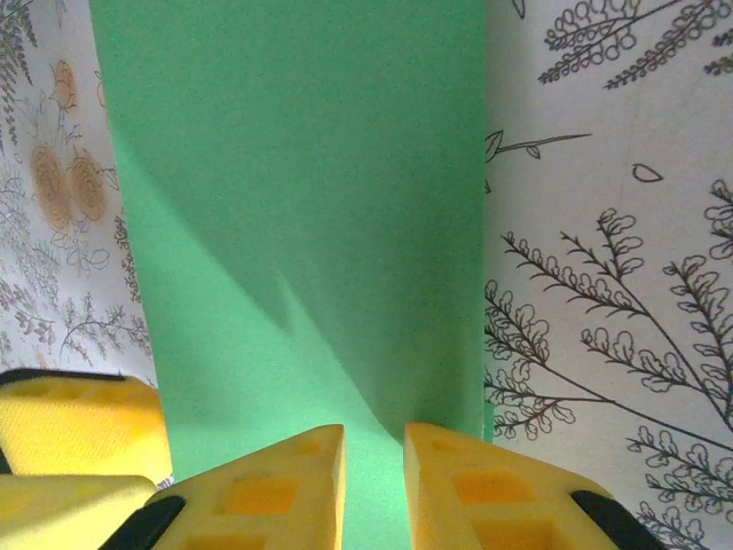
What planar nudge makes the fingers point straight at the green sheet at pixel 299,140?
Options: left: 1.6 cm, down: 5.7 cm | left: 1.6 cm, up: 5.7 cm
left: 1.6 cm, up: 5.7 cm

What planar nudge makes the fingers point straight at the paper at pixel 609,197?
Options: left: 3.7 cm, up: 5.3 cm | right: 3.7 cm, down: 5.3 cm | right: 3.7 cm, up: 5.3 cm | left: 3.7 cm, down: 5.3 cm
right: 3.7 cm, up: 5.3 cm

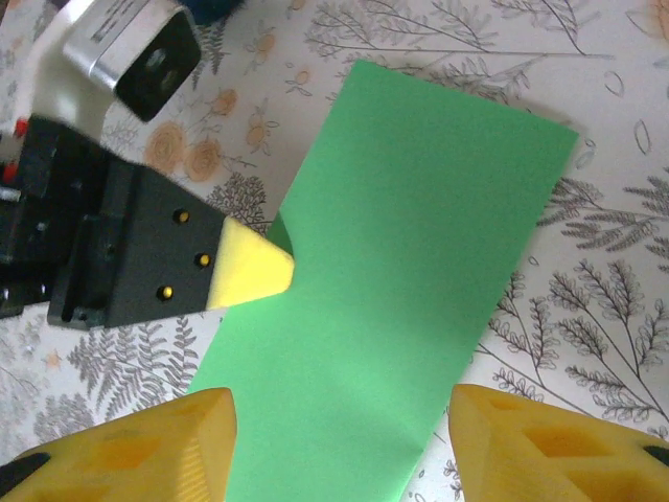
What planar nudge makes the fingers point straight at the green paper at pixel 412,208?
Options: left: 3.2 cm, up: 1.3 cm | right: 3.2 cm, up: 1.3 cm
right: 3.2 cm, up: 1.3 cm

